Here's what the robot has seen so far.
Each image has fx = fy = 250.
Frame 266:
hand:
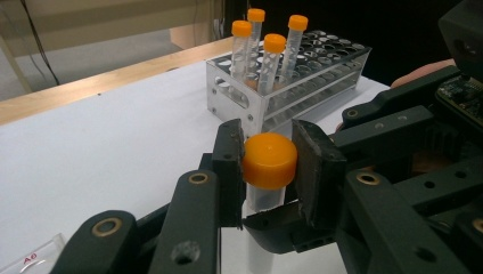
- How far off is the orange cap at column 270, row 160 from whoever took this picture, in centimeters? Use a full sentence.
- The camera is separated from the orange cap at column 270, row 160 by 9.4 centimeters.
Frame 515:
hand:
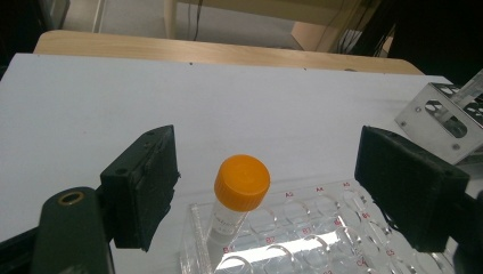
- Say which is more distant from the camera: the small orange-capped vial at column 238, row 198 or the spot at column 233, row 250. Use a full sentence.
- Out of the small orange-capped vial at column 238, row 198 and the spot at column 233, row 250, the one further from the camera is the spot at column 233, row 250.
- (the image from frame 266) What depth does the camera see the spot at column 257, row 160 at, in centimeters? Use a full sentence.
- The distance from the camera to the spot at column 257, row 160 is 9.4 centimeters.
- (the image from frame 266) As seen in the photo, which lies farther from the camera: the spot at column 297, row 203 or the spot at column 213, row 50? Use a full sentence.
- Ranking the spot at column 297, row 203 and the spot at column 213, row 50 by depth, the farther comes out as the spot at column 213, row 50.
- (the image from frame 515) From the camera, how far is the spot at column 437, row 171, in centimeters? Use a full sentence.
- The z-distance from the camera to the spot at column 437, row 171 is 6.8 centimeters.
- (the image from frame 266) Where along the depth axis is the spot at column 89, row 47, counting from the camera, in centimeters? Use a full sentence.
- The spot at column 89, row 47 has a depth from the camera of 207.9 centimeters.
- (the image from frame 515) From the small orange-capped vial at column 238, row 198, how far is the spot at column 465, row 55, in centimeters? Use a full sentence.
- The distance separating the small orange-capped vial at column 238, row 198 and the spot at column 465, row 55 is roughly 136.5 centimeters.
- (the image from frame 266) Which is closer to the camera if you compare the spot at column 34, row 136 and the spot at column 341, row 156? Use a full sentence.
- In the comparison between the spot at column 34, row 136 and the spot at column 341, row 156, the closer to the camera is the spot at column 341, row 156.
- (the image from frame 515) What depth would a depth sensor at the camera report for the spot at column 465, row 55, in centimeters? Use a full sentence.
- The spot at column 465, row 55 appears at a camera distance of 102.1 centimeters.
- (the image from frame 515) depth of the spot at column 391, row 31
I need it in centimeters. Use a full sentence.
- The camera is separated from the spot at column 391, row 31 by 139.1 centimeters.
